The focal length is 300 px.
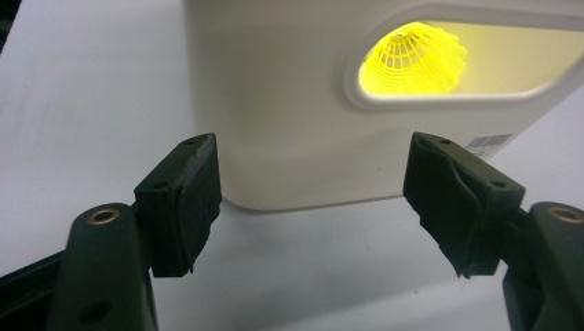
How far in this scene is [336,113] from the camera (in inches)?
3.80

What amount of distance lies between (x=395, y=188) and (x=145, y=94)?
0.17 m

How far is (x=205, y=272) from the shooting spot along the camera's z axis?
13.5 cm

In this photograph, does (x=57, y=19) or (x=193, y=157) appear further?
(x=57, y=19)

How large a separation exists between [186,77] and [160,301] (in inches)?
5.86

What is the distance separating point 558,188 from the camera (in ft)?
0.71

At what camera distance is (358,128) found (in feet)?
0.35

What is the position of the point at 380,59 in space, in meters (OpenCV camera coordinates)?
(0.068, -0.081, 0.228)

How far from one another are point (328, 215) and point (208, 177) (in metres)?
0.09

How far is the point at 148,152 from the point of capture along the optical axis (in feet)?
0.55

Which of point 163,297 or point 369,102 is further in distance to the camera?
point 163,297

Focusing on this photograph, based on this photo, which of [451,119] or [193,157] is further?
[451,119]

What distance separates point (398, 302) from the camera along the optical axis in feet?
0.47

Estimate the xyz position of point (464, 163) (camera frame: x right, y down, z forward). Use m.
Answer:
(0.047, -0.001, 0.081)

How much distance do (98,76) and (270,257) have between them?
16.5cm

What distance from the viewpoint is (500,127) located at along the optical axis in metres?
0.13

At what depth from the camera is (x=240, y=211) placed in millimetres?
157
